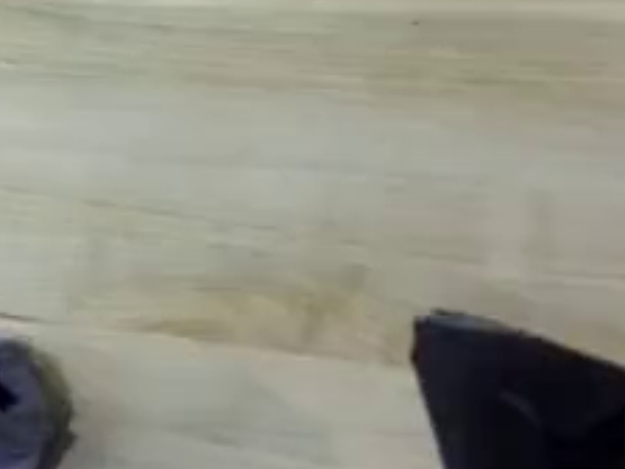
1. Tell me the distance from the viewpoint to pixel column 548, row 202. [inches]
About 19 inches.
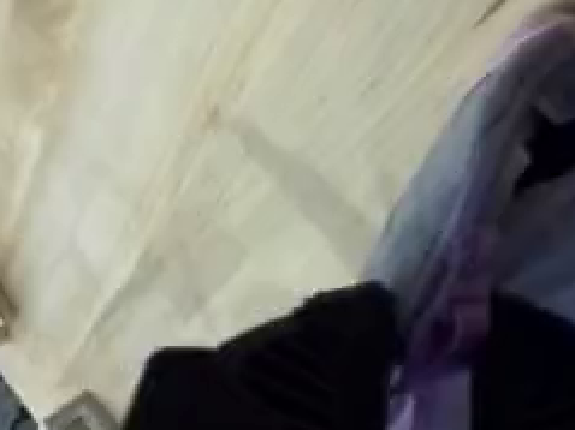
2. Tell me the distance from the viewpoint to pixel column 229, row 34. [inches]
About 14 inches.
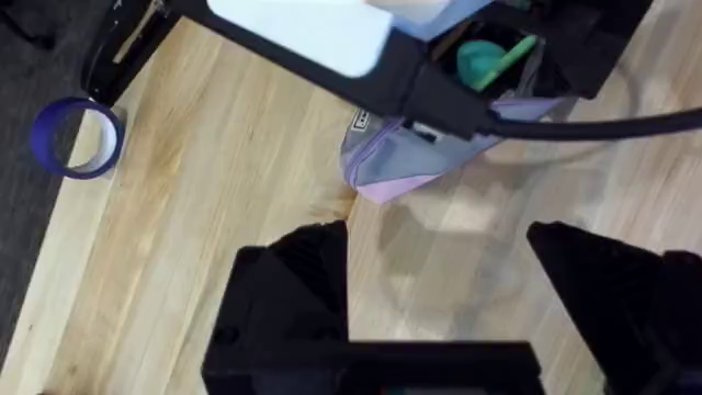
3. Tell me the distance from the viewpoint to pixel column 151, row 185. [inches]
About 20 inches.
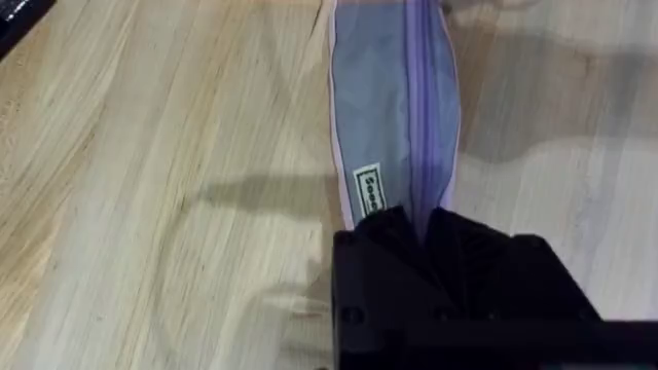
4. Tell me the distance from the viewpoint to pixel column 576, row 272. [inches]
About 11 inches.
